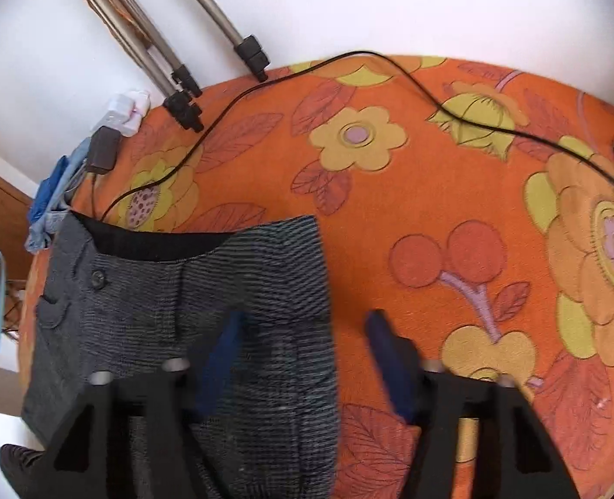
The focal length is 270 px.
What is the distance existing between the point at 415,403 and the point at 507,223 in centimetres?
11.1

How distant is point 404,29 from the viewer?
6.52 inches

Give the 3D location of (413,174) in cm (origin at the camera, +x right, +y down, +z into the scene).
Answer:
(6.3, -4.4, 14.6)

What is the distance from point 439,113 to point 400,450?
207 millimetres

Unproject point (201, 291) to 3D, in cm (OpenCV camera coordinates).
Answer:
(-6.0, 2.4, 14.4)

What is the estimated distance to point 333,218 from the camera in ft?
0.50

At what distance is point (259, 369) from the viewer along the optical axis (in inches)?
4.01

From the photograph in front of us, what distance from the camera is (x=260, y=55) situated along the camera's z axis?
0.707 ft

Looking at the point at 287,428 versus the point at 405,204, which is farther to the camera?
the point at 405,204

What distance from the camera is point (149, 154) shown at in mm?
268

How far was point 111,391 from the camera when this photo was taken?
5.4 centimetres

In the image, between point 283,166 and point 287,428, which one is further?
point 283,166

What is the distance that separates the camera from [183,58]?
23.5cm

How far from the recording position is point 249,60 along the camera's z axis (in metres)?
0.22

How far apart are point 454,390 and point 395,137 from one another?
0.499 feet

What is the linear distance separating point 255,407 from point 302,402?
0.02m

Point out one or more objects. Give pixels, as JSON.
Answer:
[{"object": "pants", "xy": [222, 301]}, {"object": "thin black cord", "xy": [430, 97]}]

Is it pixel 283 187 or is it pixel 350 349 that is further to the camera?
pixel 283 187
